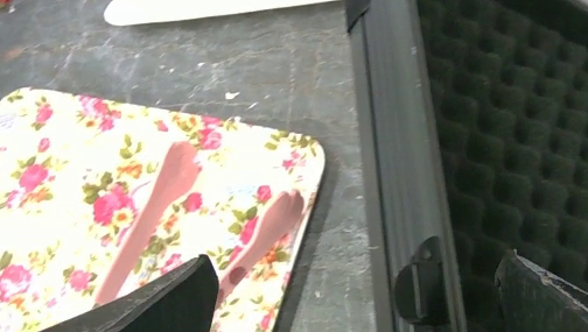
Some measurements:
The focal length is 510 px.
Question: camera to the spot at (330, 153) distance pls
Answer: 15.0 inches

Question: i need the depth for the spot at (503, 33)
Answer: 9.7 inches

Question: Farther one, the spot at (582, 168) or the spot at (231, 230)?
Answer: the spot at (231, 230)

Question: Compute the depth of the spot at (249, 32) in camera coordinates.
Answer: 17.9 inches

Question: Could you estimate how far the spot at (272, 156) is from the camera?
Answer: 15.3 inches

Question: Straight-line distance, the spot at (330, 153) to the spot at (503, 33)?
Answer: 6.5 inches

